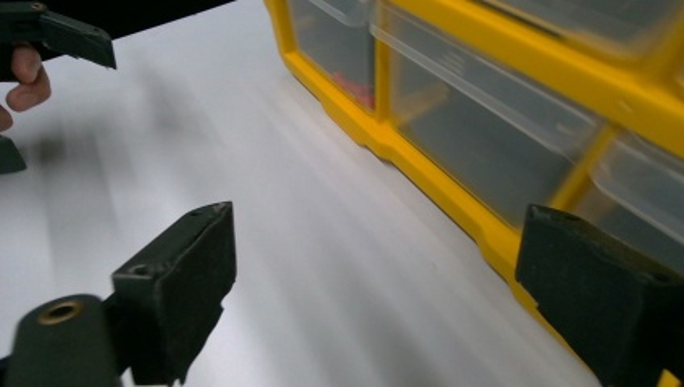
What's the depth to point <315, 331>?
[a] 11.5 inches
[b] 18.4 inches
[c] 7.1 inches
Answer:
c
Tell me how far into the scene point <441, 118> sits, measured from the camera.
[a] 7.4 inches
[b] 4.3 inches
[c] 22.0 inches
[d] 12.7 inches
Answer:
a
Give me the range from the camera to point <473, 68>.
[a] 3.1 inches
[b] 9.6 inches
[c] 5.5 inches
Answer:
c
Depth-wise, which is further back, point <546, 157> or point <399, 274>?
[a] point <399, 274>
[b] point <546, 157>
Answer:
a
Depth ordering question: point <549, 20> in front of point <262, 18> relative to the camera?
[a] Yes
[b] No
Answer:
a
